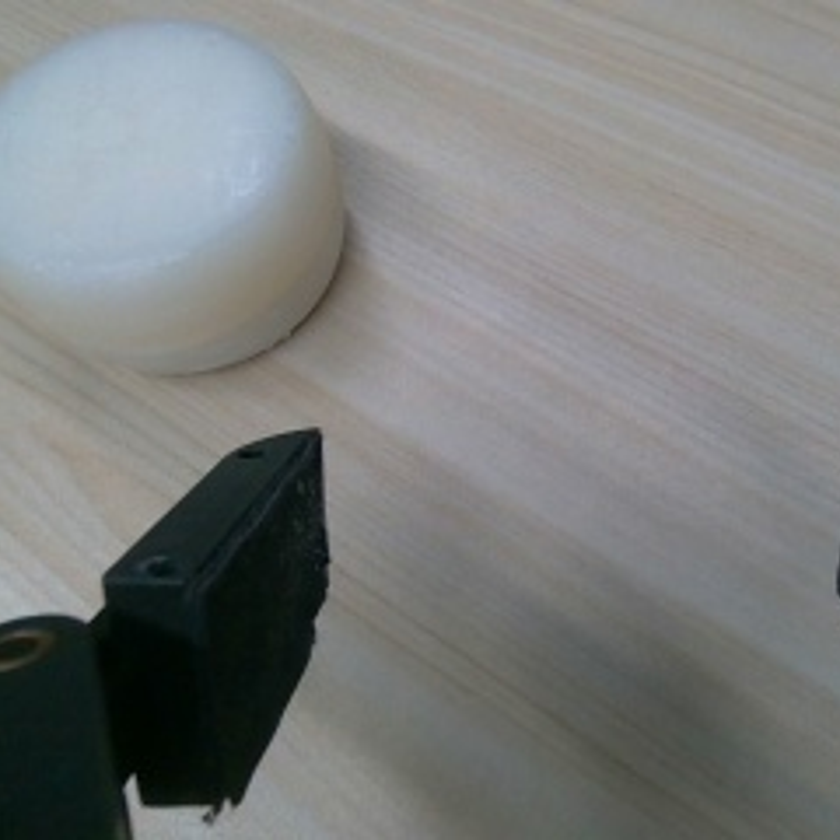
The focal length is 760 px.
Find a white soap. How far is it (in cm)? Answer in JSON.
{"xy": [152, 215], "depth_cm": 12.9}
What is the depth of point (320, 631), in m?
0.137
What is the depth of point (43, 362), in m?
0.160
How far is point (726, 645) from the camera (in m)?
0.134
